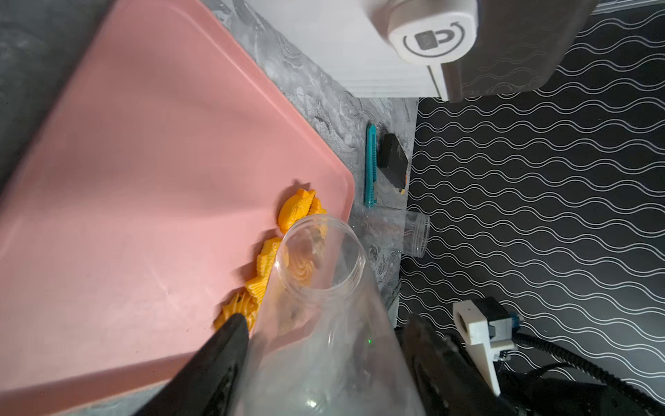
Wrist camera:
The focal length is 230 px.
Up/down (gripper camera) from the gripper's centerline to the pink tray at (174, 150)	Up.
gripper lateral delta to the pink tray	0.098 m left.
